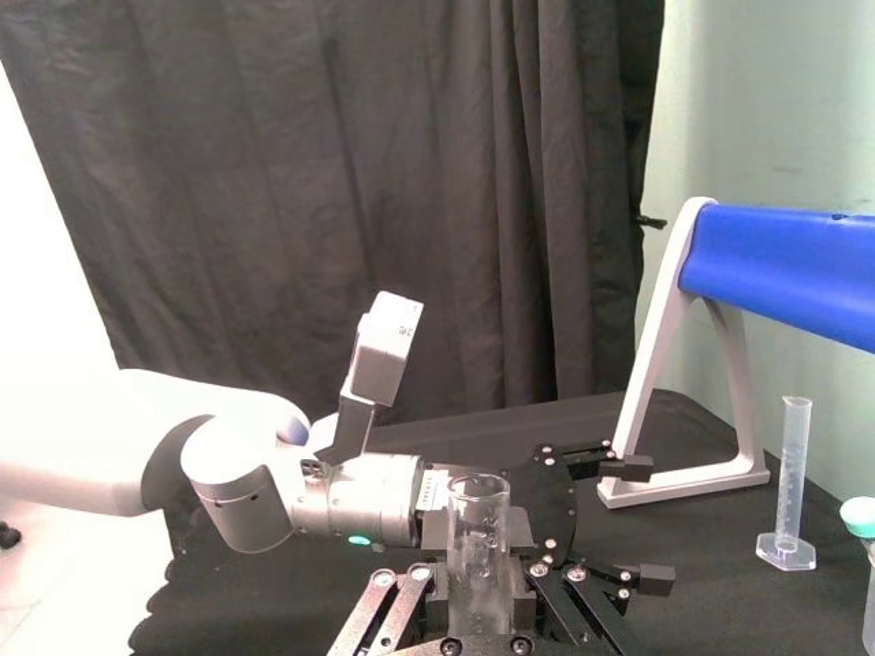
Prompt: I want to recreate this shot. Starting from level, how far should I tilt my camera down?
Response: Approx. 17 degrees

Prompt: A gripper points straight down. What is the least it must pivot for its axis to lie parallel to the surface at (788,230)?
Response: Approx. 12 degrees

